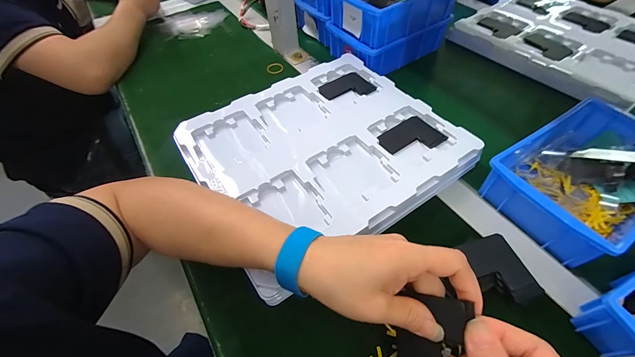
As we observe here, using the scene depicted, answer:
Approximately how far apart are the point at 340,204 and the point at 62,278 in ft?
0.81

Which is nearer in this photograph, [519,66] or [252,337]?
[252,337]

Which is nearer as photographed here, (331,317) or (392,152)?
(331,317)

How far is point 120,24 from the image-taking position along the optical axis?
22.00 inches

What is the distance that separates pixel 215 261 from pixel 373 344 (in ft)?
0.55

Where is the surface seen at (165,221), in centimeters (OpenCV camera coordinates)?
(-13.9, 4.0, 26.4)

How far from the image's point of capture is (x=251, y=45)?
0.61 metres

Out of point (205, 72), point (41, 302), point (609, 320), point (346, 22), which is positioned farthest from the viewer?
point (205, 72)

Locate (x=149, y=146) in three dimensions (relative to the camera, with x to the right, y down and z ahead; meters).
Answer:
(-0.267, -0.050, 0.460)

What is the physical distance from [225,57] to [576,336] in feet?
2.18

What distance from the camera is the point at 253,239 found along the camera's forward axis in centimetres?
24.2

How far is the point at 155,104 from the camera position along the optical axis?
508 millimetres

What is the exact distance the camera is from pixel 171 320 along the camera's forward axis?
93.8 cm

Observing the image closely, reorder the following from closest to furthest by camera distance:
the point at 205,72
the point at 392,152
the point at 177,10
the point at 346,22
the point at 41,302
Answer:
the point at 41,302, the point at 392,152, the point at 346,22, the point at 205,72, the point at 177,10

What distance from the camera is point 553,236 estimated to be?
0.31 m

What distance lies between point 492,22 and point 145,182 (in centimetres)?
71.1

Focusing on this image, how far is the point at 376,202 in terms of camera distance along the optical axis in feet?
1.06

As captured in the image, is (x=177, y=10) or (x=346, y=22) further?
(x=177, y=10)

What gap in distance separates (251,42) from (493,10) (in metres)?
0.52

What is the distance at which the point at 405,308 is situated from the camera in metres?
0.21

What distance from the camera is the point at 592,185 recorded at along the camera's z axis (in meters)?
0.35

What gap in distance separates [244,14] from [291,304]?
0.65 metres

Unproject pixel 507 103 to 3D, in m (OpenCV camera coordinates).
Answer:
(0.315, -0.124, 0.481)
